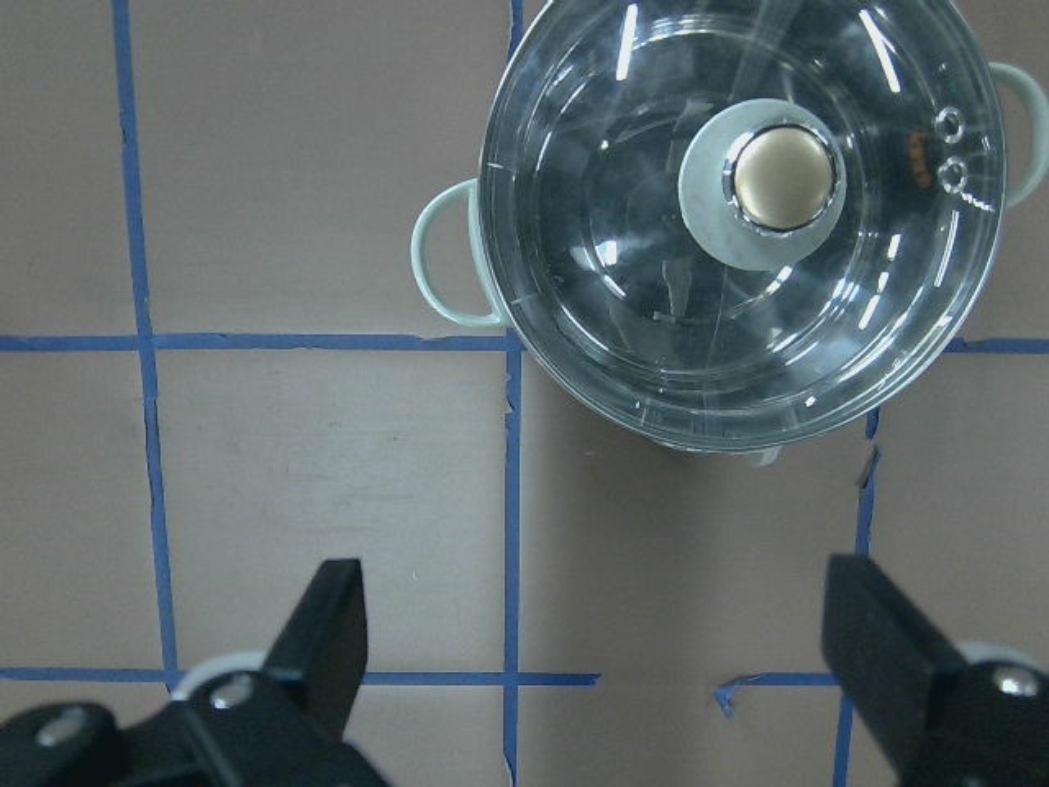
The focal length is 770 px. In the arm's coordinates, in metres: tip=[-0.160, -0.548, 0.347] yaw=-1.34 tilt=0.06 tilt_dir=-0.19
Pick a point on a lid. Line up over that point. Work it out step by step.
Lid: at (741, 204)
Where the gripper would land: (554, 373)
Gap right in the picture ~ 0.070 m
Gap up in the picture ~ 0.088 m
Picture right, in the arm's axes = (cos(yaw), sin(yaw)) = (cos(-1.34), sin(-1.34)) = (0.229, -0.973)
Picture up, in the arm's axes = (-sin(yaw), cos(yaw)) = (0.973, 0.229)
Move = gap right * picture right + gap up * picture up = 0.070 * (0.229, -0.973) + 0.088 * (0.973, 0.229) = (0.102, -0.048) m
New position = tip + move = (-0.160, -0.548) + (0.102, -0.048) = (-0.058, -0.596) m
Length of the move = sqrt(0.102**2 + (-0.048)**2) = 0.113 m
Lined up already (within 0.02 m)? 0.113 >= 0.02, so no
